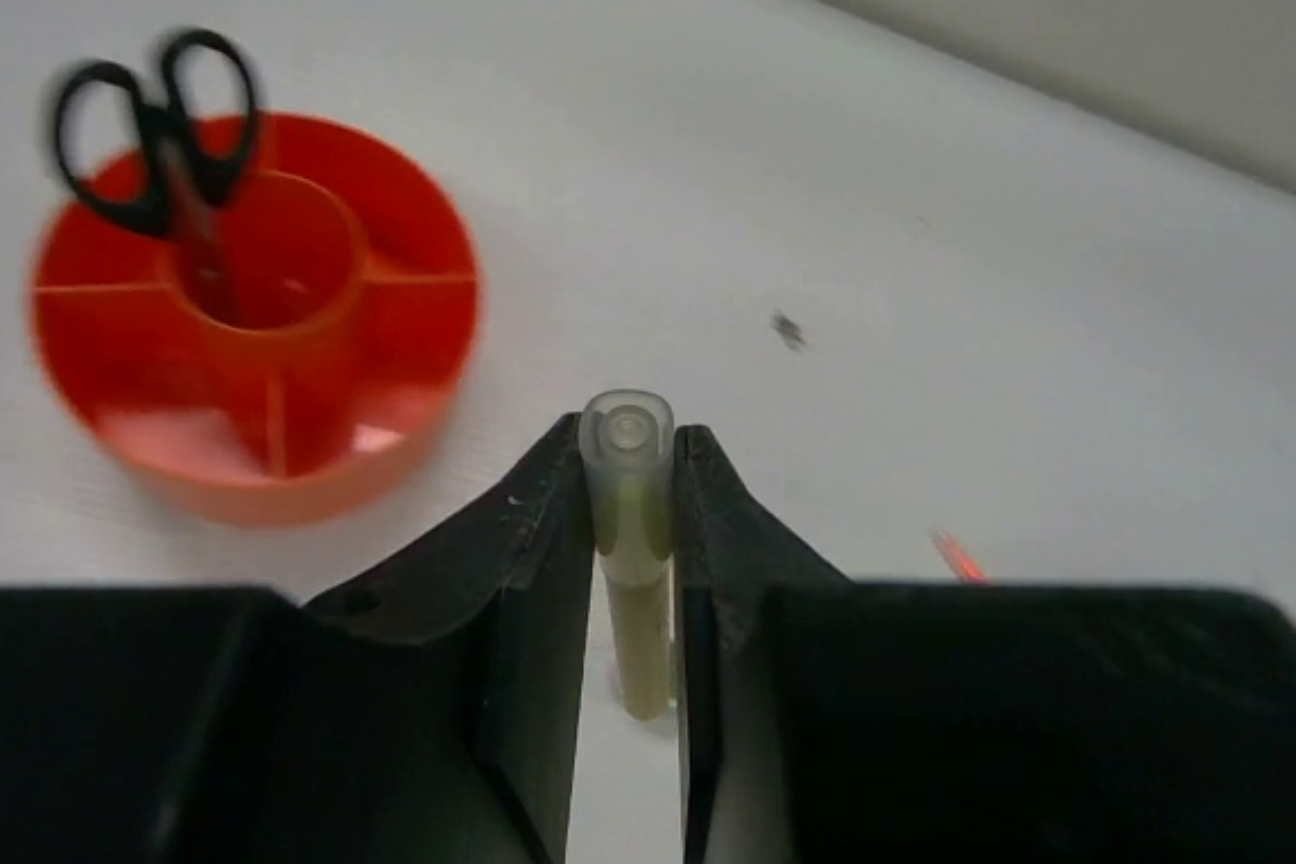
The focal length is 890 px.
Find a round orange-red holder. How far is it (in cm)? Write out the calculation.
Location: (279, 415)
Endpoints: (216, 216), (350, 505)
Apparent size = √((350 - 216)² + (505 - 216)²) = 319 px
Real size ≈ 11.2 cm
Distance = focal length · real size / apparent size = 890 · 11.2 / 319 = 31.2 cm
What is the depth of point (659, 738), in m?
0.38
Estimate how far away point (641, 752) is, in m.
0.37
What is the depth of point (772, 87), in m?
0.56
